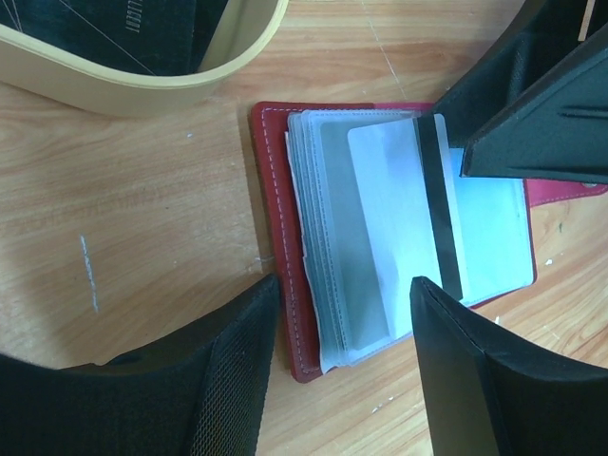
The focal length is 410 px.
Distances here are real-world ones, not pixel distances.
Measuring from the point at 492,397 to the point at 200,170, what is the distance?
113 millimetres

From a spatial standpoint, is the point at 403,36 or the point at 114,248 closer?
the point at 114,248

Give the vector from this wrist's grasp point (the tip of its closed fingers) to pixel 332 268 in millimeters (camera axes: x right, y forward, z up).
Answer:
(-3, 3, 5)

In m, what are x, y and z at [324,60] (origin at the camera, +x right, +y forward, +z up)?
(0.009, 0.166, 0.068)

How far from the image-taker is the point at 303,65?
161mm

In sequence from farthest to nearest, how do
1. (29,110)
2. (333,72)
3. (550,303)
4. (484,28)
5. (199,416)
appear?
(550,303) > (484,28) > (333,72) > (29,110) > (199,416)

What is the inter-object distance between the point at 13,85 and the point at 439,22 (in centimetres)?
17.6

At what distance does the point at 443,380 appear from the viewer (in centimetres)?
9.8

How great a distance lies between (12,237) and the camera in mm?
119

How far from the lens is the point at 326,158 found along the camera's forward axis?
0.150 meters

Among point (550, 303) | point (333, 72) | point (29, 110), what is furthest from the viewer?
point (550, 303)

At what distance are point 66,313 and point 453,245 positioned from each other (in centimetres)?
14.6

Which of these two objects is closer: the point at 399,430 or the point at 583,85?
the point at 583,85

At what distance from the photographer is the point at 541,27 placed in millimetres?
166

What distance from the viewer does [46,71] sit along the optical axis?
0.309ft

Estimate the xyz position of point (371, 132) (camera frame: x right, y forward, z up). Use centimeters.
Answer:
(2.7, 15.8, 3.7)

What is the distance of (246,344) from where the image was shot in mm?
108

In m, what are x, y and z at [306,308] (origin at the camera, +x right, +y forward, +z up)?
(0.001, 0.154, -0.030)

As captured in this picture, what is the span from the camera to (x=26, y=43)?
3.30 inches

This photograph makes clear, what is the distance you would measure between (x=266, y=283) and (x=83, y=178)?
6.3 cm

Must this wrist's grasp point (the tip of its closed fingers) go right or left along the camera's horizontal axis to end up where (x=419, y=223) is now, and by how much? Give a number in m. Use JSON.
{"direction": "right", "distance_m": 0.034}

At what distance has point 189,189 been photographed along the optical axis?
0.141m

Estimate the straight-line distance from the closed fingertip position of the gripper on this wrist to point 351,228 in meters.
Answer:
0.021

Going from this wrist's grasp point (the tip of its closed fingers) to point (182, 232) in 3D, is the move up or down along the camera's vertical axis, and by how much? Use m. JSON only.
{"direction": "up", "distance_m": 0.019}

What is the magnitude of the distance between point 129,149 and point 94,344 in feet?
0.197

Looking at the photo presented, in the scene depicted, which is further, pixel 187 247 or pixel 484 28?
pixel 484 28

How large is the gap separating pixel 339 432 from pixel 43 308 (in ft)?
0.387
